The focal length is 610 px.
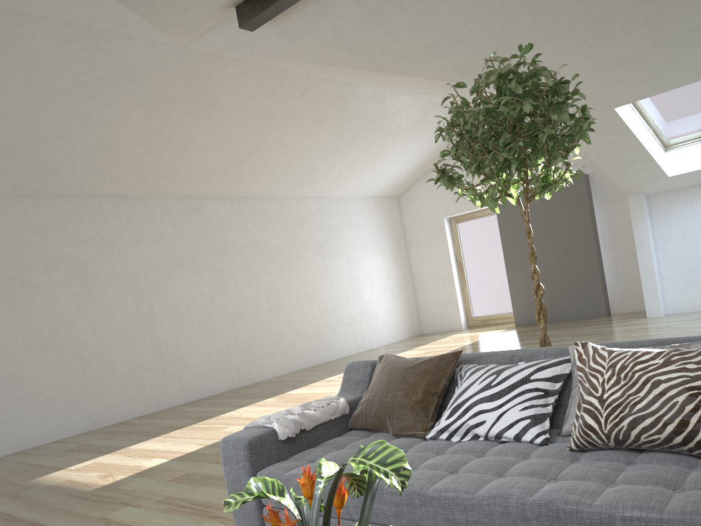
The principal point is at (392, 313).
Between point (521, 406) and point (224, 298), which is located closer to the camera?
point (521, 406)

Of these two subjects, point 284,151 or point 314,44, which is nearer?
point 314,44

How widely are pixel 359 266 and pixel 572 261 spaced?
3.71 m

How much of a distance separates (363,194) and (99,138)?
17.4ft

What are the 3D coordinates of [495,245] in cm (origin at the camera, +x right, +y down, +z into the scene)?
(189, -124, 1109)

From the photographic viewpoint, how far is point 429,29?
5447mm

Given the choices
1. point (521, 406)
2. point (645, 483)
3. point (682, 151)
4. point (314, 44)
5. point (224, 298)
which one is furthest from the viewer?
point (224, 298)

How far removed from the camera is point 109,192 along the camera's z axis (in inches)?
296

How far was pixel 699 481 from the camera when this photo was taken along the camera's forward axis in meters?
1.57

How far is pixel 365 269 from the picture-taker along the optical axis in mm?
11093

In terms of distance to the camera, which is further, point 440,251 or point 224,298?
point 440,251

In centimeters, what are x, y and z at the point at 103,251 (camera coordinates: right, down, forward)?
(-355, -76, 745)

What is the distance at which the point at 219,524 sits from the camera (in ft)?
10.2

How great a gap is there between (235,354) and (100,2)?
18.1 ft

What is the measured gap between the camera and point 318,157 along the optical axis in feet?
30.0

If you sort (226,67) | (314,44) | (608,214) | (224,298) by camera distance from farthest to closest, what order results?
(608,214) > (224,298) > (226,67) > (314,44)

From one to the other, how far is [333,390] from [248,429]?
14.0ft

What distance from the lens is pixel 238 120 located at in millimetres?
7388

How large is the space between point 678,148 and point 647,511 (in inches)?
289

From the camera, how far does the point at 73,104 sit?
233 inches

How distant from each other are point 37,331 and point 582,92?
6422 millimetres

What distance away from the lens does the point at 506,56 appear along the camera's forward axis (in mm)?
5729

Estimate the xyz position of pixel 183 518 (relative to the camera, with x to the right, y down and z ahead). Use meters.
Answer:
(-1.14, 1.12, 3.31)
